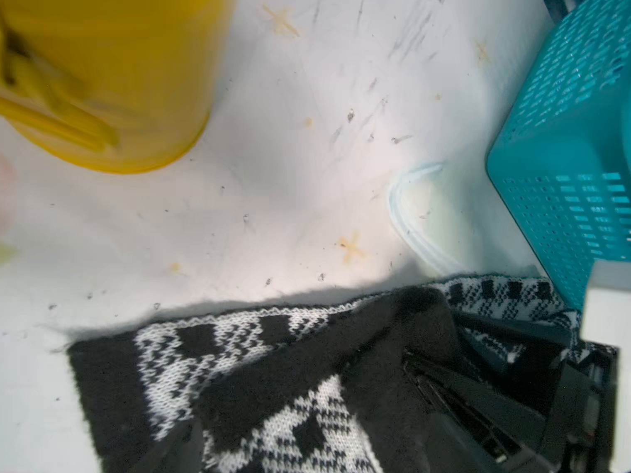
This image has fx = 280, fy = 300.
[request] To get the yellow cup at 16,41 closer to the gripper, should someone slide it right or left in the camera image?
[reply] Right.
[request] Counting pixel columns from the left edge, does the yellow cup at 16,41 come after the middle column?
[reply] No.
